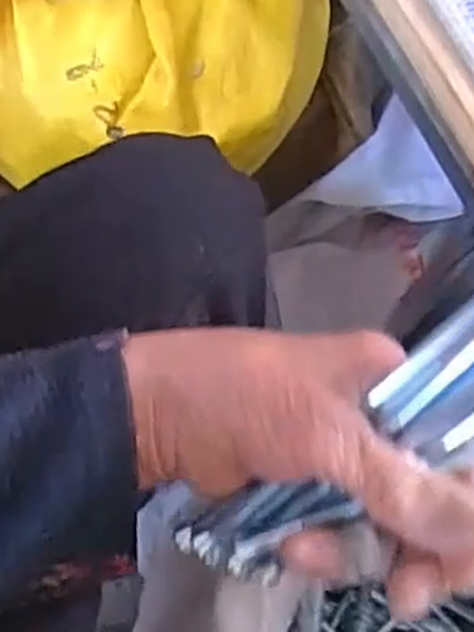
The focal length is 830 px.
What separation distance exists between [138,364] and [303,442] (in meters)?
0.07

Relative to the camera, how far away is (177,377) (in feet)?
1.01

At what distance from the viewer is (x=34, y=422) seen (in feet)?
1.03

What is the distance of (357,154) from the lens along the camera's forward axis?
596 mm

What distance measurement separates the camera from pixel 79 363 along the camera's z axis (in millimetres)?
318

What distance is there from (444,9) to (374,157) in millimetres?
170

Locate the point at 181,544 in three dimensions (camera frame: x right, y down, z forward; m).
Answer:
(-0.023, 0.087, 0.342)

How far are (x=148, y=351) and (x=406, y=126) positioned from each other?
0.34m

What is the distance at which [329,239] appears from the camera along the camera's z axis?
2.243 feet

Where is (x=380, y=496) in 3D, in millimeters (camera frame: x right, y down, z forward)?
(46, 57, 292)

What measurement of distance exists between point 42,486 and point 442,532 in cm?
14.3

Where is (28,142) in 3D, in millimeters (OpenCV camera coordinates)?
(-131, -109, 505)

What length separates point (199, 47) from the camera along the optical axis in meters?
0.50

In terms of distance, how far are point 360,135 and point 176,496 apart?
37.1 cm

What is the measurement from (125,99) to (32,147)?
7.3 centimetres

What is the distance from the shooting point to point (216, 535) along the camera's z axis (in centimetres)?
33.3

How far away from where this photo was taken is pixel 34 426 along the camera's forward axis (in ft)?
1.03

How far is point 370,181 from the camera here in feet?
1.92
